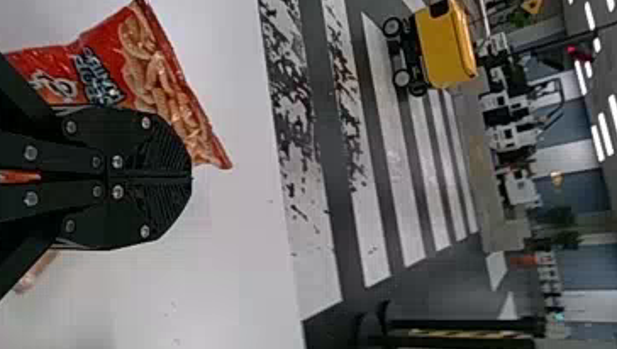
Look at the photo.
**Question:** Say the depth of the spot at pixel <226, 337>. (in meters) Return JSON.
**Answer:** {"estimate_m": 0.432}

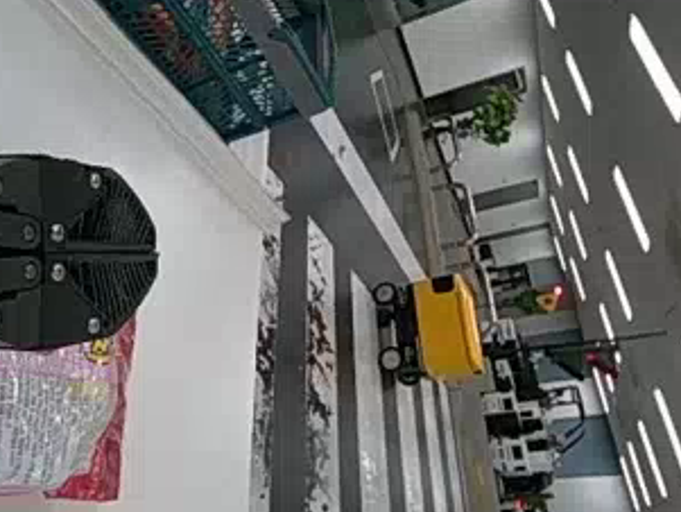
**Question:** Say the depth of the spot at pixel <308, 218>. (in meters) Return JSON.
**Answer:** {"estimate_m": 3.013}

